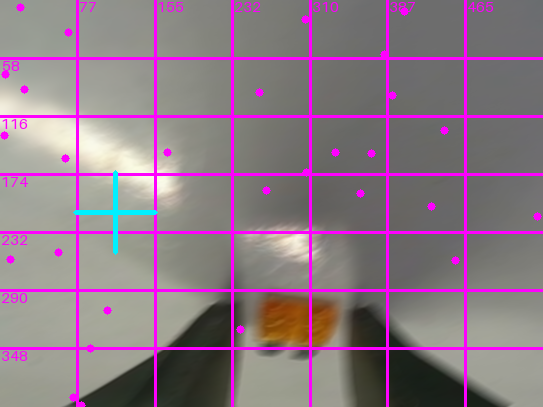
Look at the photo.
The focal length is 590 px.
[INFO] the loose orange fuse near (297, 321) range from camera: 14.7 centimeters.
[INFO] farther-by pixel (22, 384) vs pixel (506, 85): 5.2 centimeters.
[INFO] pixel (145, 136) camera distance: 12.6 centimeters.
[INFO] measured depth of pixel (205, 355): 10.3 centimeters.
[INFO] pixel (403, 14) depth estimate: 11.0 centimeters.
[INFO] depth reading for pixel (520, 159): 12.4 centimeters.
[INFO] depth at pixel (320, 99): 11.9 centimeters.
